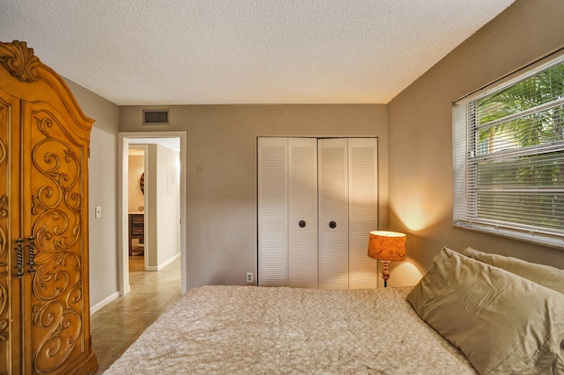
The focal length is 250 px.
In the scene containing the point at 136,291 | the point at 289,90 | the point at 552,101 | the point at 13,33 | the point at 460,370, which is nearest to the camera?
the point at 460,370

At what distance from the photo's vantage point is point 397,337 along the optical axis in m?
1.22

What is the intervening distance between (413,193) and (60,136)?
2919mm

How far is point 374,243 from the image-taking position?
236 cm

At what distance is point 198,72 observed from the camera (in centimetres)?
226

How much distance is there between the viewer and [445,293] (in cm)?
131

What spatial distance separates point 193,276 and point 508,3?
11.9 ft

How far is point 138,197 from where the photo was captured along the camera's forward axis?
5.45 metres

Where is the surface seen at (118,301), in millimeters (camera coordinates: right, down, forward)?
(-1983, 1383, 2952)

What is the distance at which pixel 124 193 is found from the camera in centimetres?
308

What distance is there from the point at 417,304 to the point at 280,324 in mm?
832

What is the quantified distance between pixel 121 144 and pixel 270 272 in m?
2.47

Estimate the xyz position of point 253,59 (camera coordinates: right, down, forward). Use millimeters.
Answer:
(-241, -1062, 2047)

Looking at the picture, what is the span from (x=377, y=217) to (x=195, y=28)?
2.68m

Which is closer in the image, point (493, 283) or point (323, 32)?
point (493, 283)

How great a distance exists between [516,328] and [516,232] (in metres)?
0.73

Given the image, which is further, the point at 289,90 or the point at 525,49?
the point at 289,90

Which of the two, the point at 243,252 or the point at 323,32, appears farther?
the point at 243,252

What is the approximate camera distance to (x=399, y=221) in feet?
9.05

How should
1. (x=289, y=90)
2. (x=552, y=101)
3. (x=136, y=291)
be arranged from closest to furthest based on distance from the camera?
(x=552, y=101) → (x=289, y=90) → (x=136, y=291)

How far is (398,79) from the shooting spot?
241 centimetres

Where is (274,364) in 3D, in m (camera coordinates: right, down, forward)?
(-0.03, 0.73, 1.01)

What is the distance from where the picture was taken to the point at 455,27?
167 cm
